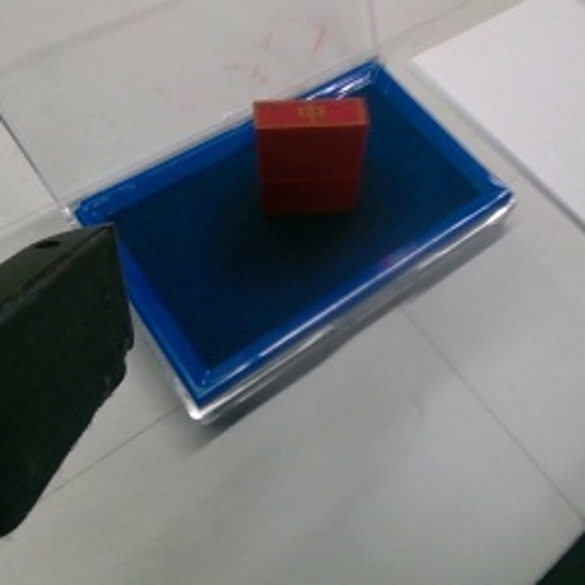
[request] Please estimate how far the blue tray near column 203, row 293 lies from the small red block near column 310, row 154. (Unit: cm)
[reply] The direct distance between the blue tray and the small red block works out to 5.5 cm.
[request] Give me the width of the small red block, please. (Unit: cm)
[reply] The estimated width of the small red block is 3.3 cm.
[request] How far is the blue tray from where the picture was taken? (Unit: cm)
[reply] The blue tray appears at a camera distance of 16.9 cm.
